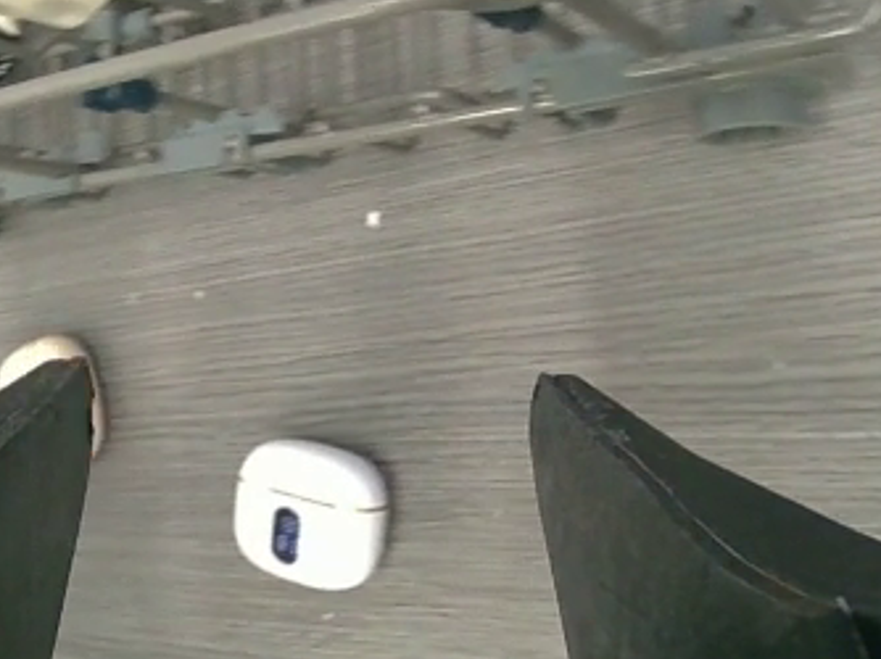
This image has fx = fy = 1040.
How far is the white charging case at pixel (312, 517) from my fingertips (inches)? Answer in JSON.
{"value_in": 7.3}
